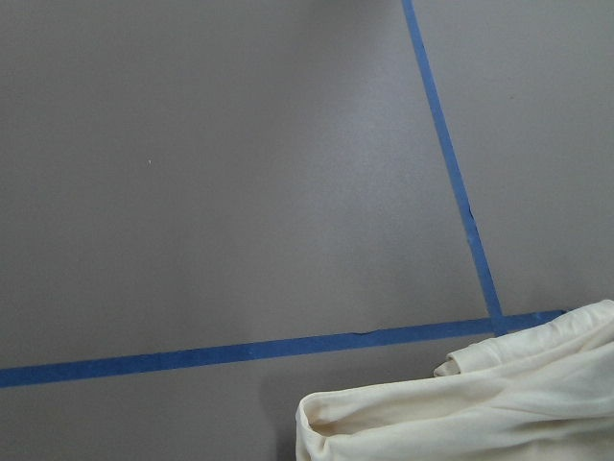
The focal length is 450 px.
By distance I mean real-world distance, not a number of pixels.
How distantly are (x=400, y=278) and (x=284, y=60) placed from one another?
19.3 cm

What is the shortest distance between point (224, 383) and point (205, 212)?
10.9cm

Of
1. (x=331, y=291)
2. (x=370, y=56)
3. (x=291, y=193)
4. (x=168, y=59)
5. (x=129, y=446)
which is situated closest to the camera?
(x=129, y=446)

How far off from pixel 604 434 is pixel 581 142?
9.00 inches

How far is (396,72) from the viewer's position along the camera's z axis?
0.369m

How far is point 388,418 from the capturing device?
10.19 inches

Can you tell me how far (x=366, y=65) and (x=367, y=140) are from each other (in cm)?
7.3

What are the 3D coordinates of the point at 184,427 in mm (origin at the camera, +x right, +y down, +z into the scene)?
(-68, 108, 247)

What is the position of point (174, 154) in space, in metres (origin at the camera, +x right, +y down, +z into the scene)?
(-0.092, -0.054, 0.308)

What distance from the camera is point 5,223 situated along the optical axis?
10.73 inches

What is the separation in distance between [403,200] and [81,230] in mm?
217

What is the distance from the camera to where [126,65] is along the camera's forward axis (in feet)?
1.079

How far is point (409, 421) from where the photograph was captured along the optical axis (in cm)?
26.1

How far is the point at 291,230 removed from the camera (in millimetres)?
301

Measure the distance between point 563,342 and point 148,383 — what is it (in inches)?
10.43

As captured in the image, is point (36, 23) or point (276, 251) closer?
point (276, 251)

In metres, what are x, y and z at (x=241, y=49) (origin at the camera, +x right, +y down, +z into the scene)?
(-0.052, -0.145, 0.352)

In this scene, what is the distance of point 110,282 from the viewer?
26.9 centimetres

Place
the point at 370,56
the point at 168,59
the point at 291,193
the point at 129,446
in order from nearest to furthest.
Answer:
the point at 129,446 < the point at 291,193 < the point at 168,59 < the point at 370,56

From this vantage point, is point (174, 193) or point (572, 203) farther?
point (572, 203)

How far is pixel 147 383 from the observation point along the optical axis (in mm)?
252

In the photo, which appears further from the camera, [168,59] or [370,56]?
[370,56]

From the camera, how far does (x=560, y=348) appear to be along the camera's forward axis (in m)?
0.295
